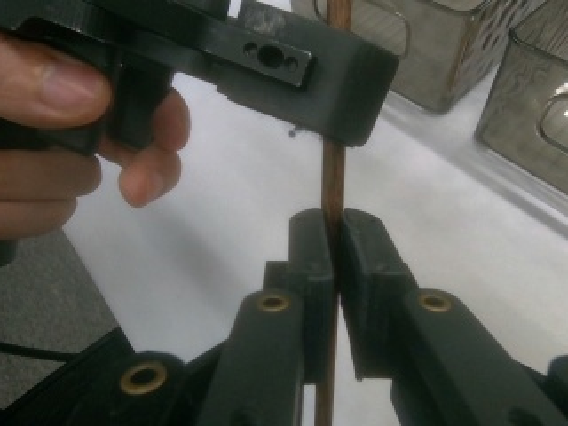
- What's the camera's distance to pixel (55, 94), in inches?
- 3.9 in.
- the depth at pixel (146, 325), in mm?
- 219 mm.
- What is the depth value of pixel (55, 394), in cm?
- 33.5 cm.
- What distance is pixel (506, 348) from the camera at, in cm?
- 18.5 cm.
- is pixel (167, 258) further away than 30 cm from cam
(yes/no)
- No.
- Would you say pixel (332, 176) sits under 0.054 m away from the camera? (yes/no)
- No.
